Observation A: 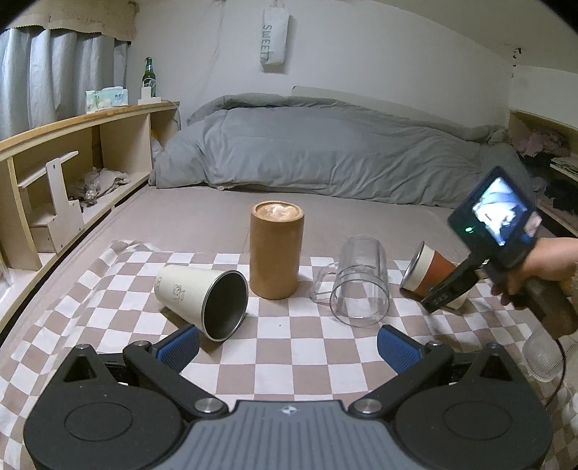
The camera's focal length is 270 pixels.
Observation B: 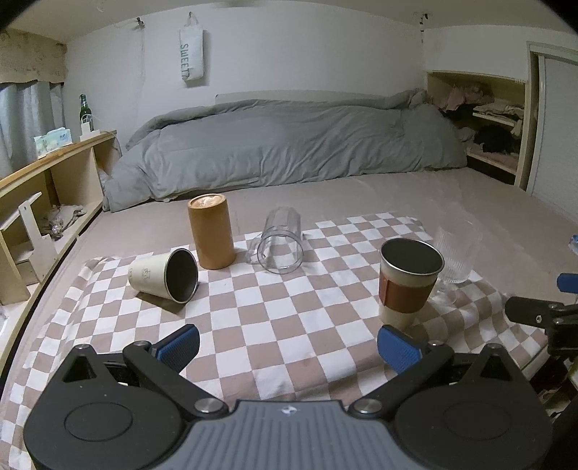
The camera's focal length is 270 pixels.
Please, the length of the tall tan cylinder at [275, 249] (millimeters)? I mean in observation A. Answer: About 136 mm
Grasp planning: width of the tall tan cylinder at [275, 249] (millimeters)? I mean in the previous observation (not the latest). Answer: About 68 mm
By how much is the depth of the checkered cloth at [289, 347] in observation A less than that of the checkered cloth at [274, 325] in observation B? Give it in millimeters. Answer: 52 mm
